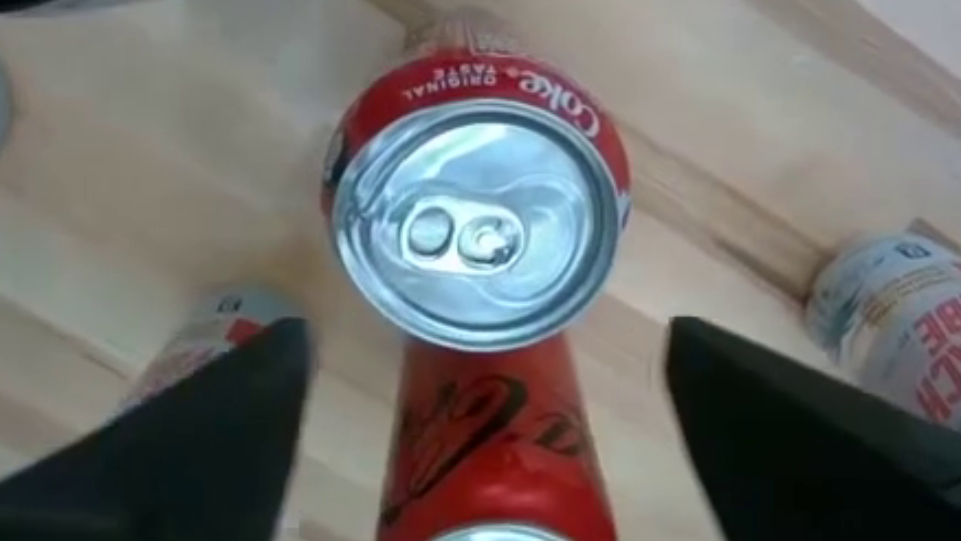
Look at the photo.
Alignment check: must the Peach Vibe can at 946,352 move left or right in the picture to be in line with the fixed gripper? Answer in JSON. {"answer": "left"}
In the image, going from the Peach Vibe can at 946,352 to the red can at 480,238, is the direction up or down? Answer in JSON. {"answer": "up"}
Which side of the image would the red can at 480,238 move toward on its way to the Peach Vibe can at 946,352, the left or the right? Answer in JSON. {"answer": "right"}
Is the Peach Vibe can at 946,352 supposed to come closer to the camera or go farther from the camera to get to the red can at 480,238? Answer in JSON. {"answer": "closer"}
